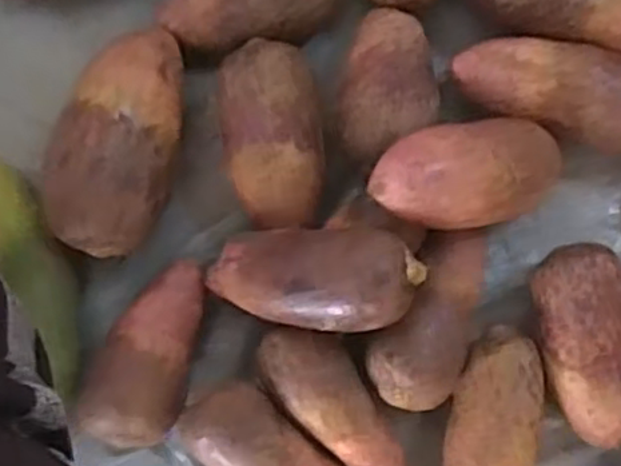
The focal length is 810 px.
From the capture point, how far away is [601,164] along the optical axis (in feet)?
2.101

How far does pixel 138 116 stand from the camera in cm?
57.3

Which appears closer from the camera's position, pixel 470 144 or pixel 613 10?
pixel 470 144

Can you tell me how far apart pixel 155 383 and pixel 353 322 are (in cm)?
14.3

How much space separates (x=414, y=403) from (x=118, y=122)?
277mm

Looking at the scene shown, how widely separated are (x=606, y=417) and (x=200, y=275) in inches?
12.31

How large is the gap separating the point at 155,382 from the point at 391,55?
0.284m

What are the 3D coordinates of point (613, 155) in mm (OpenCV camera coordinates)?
(236, -59, 636)

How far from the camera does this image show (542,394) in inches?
22.71

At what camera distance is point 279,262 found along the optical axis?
550 millimetres

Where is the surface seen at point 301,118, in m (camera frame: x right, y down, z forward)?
(-0.006, -0.077, 0.589)

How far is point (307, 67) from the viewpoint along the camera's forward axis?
1.953 feet

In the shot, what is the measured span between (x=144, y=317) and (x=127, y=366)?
0.128 feet

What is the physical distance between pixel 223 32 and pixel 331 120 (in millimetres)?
102

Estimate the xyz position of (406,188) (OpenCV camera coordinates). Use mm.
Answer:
(62, -27, 529)

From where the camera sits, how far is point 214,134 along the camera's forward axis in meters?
0.653

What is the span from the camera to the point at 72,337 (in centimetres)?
59.6

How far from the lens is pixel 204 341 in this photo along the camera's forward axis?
63.3 cm

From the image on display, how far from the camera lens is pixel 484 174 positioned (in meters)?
0.544
